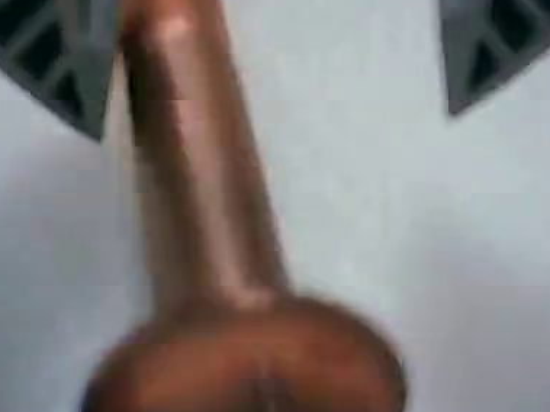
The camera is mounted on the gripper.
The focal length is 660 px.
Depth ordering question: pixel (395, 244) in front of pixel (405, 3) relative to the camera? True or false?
false
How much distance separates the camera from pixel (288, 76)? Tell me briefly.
Somewhere near 11.3 cm.
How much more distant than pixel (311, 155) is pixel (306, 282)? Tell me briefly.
2.0 cm, approximately.
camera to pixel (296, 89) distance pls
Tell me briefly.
11.4 cm.
